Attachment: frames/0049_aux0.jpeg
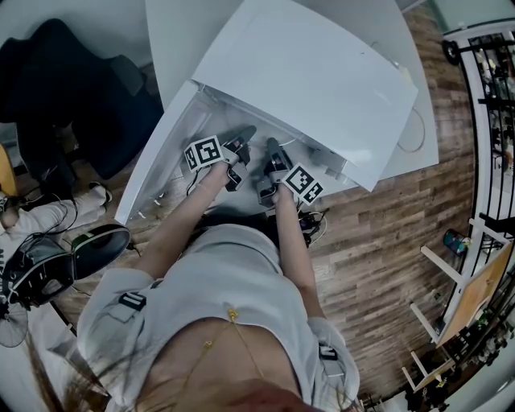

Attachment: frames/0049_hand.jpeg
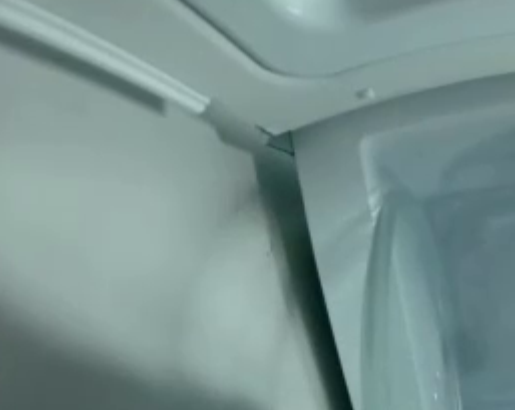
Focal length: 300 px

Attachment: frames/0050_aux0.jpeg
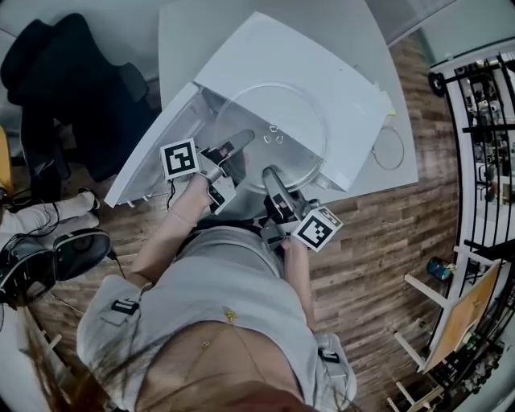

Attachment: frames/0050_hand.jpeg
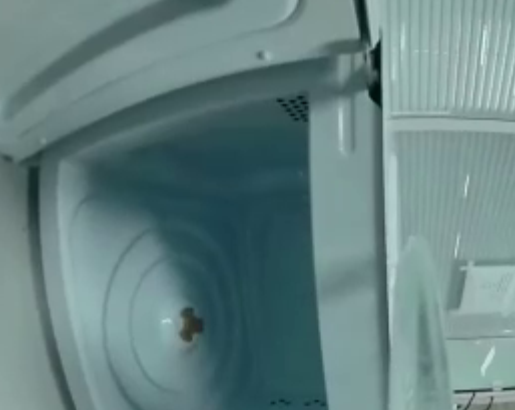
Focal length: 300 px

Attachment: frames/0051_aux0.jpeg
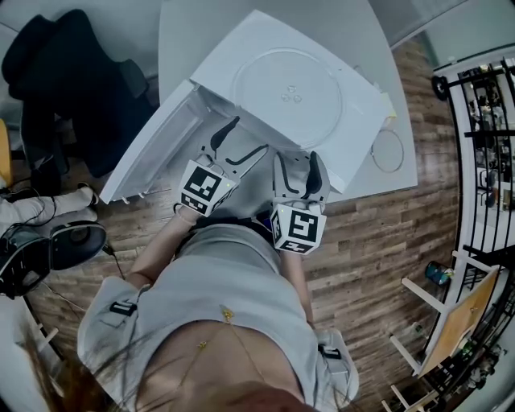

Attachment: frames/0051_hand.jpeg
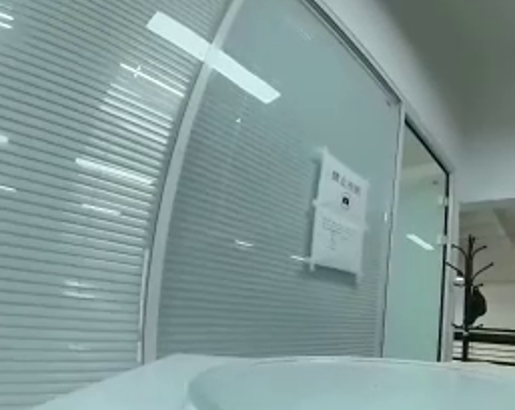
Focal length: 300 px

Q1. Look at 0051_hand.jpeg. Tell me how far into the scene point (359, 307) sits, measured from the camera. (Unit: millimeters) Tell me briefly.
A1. 1193mm, roughly.

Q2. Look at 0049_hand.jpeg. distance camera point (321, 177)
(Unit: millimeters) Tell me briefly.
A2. Around 141mm.

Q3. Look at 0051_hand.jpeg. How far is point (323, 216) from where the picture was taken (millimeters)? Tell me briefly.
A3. About 1161mm from the camera.

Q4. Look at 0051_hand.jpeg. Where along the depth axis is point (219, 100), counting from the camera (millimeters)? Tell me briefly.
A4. About 984mm.

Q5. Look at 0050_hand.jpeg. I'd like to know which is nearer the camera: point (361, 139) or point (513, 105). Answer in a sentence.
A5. I'd say point (361, 139).

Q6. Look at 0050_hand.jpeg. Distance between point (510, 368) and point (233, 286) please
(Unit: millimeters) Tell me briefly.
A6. Roughly 1879mm.

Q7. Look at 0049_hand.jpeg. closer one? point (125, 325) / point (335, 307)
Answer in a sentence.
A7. The closer one is point (125, 325).

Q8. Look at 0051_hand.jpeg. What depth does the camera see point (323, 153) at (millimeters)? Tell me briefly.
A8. About 1219mm from the camera.

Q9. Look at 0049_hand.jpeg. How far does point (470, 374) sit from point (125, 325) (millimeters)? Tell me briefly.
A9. ~331mm

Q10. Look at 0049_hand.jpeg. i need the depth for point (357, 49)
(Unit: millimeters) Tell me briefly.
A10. 91mm from the camera.

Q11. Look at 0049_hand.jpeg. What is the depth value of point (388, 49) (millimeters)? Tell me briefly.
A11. About 90mm from the camera.

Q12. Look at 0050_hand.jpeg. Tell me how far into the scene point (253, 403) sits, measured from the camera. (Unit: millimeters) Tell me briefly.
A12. Maybe 334mm.

